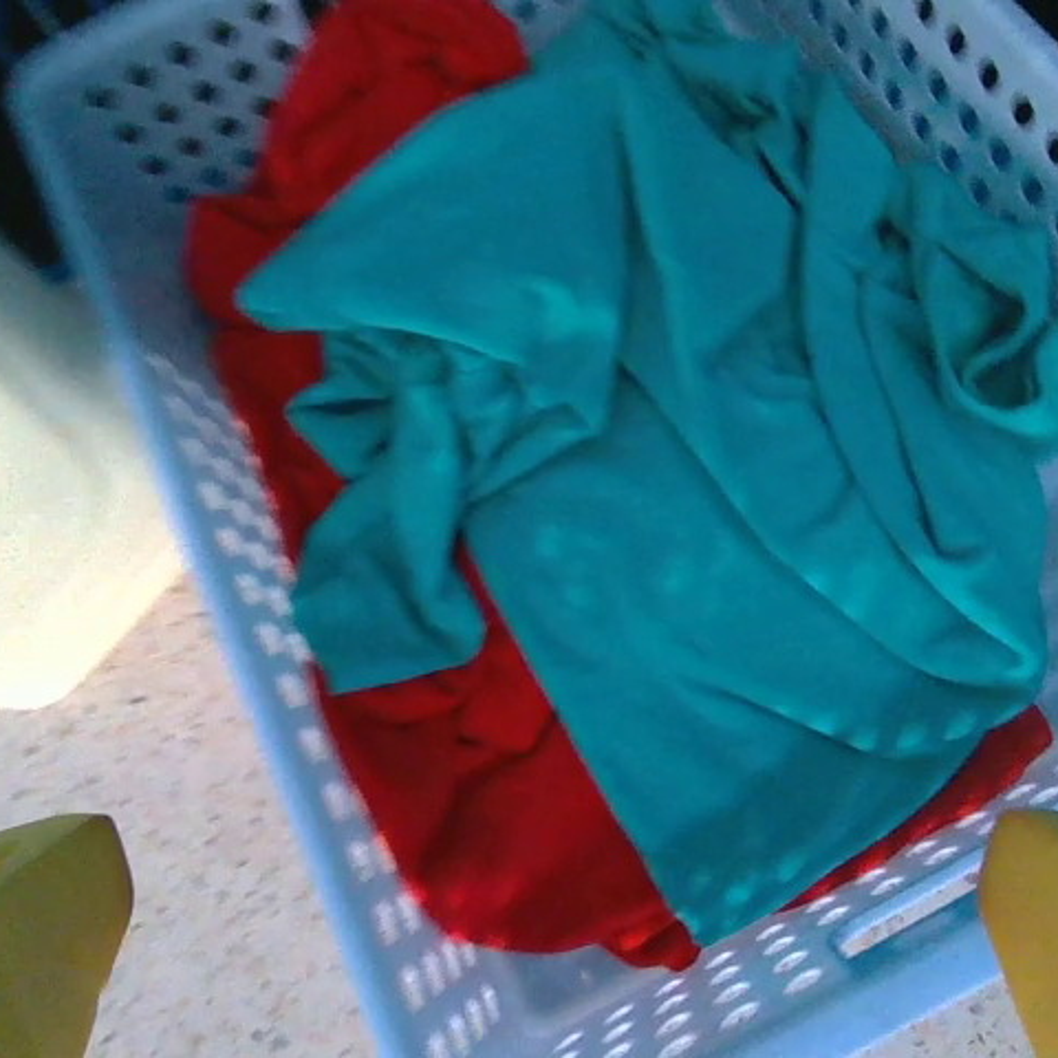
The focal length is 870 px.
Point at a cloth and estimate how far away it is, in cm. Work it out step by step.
Pixel: (728, 430)
Opposite edges: (335, 200), (1023, 708)
Apparent size = √((1023 - 335)² + (708 - 200)²) = 855 px
Physical size ≈ 22.8 cm
Depth = focal length · physical size / apparent size = 870 · 22.8 / 855 = 23.2 cm
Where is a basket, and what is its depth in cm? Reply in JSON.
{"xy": [959, 78], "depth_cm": 23.9}
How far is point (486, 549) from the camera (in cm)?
24.2
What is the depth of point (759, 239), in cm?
24.8
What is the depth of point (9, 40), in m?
0.291
